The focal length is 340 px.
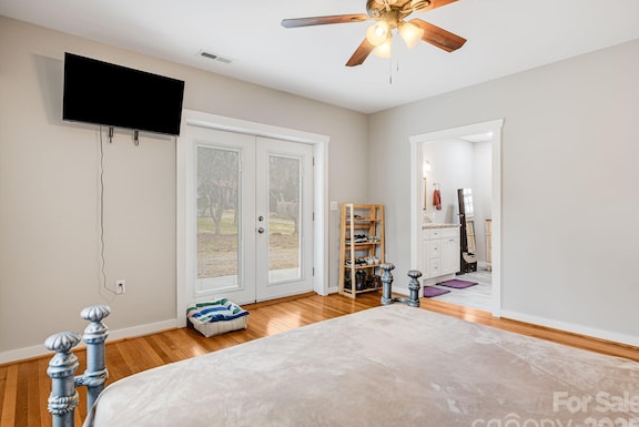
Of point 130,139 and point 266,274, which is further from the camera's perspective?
point 266,274

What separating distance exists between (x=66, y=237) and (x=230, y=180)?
1.69 meters

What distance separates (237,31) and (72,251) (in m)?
2.28

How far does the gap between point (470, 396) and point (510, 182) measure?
3181 millimetres

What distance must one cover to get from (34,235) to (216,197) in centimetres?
165

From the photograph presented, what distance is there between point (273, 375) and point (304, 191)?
3.49m

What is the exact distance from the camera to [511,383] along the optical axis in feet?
3.95

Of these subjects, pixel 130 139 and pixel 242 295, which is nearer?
pixel 130 139

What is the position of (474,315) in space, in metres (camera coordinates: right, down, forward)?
(1.73, 1.15, 3.82)

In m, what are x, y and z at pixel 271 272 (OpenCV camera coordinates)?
(-0.62, 0.76, 4.33)

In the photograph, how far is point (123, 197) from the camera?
3.04 metres

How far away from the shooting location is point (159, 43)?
2982 millimetres

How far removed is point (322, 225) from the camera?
15.2 ft

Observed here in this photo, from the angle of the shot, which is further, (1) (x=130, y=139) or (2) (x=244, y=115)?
(2) (x=244, y=115)

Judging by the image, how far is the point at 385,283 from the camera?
2418 mm

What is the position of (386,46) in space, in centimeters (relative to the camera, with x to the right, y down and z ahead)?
(43, -107, 220)

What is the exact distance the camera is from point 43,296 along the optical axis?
2659mm

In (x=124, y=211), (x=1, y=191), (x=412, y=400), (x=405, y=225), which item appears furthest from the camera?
(x=405, y=225)

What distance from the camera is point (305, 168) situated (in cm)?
464

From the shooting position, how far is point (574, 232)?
3.29 meters

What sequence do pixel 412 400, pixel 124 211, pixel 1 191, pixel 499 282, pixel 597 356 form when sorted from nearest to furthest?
pixel 412 400 → pixel 597 356 → pixel 1 191 → pixel 124 211 → pixel 499 282

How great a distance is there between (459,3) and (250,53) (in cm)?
180

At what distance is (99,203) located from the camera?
115 inches
